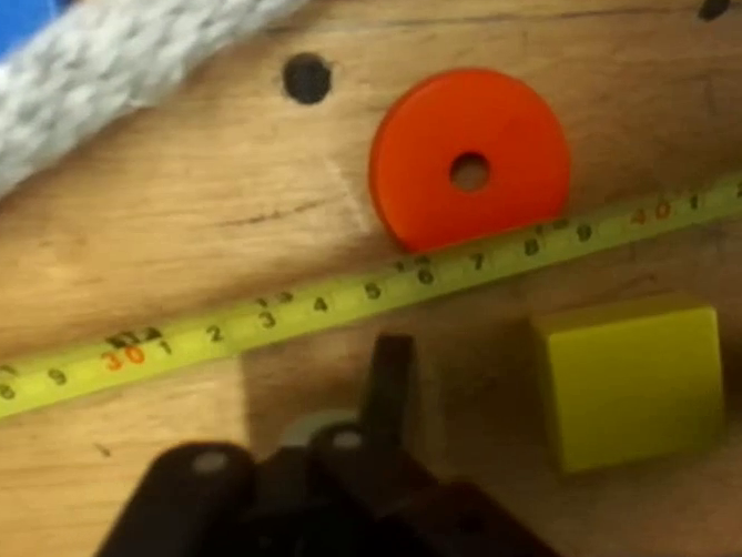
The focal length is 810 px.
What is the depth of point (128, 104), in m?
0.134
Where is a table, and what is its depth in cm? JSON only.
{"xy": [211, 188], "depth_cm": 15.4}
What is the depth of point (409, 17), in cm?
15.0
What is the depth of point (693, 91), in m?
0.156
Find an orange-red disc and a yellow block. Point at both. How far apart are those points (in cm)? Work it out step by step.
Orange-red disc: at (429, 161), depth ≈ 14.4 cm
Yellow block: at (634, 387), depth ≈ 14.8 cm
Offset in the image plane ≈ 5.5 cm
Depth offset = 14.8 − 14.4 = 0.4 cm
Total distance = √(offset in the image plane² + depth offset²) = √(5.5² + 0.4²) = 5.5 cm
